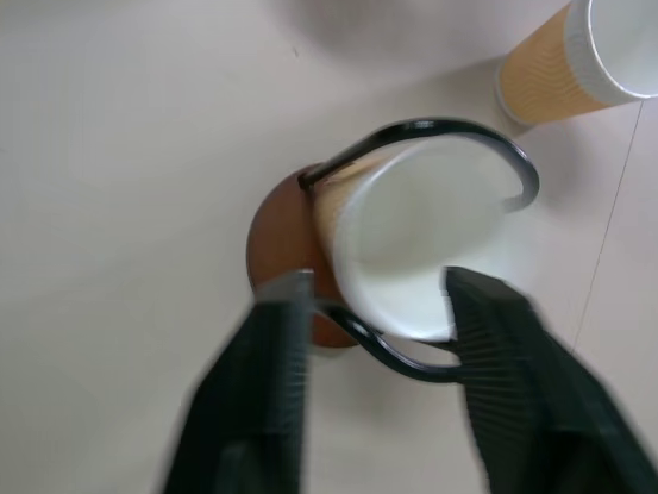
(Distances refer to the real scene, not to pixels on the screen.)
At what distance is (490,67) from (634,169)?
15.1cm

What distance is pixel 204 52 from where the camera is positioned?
0.257m

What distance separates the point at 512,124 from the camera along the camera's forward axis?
0.326m

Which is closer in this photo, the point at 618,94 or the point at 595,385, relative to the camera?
the point at 595,385

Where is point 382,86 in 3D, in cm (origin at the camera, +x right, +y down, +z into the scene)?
(3.4, -10.2, 29.4)

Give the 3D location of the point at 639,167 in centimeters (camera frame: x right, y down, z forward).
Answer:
(24.7, -6.4, 37.0)

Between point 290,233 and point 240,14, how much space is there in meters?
0.129

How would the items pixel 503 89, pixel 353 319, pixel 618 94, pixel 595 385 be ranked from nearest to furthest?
pixel 595 385
pixel 353 319
pixel 618 94
pixel 503 89

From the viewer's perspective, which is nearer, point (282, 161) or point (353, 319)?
point (353, 319)

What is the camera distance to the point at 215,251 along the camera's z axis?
0.257 metres

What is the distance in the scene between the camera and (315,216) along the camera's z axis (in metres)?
0.256

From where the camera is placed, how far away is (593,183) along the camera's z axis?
0.354 m

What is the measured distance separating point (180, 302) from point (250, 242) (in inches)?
1.93

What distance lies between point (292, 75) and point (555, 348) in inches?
9.48

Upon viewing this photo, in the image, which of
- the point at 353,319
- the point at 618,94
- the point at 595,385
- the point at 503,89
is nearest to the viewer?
the point at 595,385

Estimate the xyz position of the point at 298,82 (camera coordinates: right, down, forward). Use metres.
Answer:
(-0.018, -0.097, 0.275)

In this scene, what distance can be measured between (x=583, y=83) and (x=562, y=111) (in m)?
0.035

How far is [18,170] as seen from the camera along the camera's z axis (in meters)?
0.226

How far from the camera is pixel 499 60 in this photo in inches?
12.78

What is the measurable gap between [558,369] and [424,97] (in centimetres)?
26.5

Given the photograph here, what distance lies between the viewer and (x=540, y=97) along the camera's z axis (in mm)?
285

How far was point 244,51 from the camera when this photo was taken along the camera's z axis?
26.5cm

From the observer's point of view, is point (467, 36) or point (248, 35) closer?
point (248, 35)
